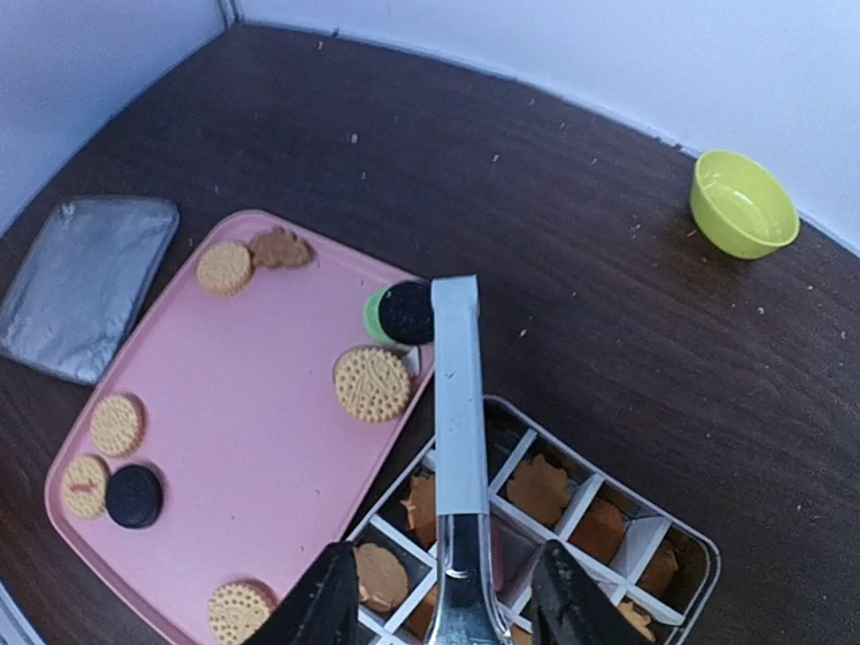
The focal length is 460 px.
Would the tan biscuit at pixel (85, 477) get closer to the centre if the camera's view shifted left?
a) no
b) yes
b
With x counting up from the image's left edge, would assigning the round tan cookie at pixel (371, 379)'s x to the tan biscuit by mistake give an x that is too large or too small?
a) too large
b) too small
a
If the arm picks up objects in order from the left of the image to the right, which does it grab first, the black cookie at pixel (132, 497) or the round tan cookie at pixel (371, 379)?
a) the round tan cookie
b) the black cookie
b
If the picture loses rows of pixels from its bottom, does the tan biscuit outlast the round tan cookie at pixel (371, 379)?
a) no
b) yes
a
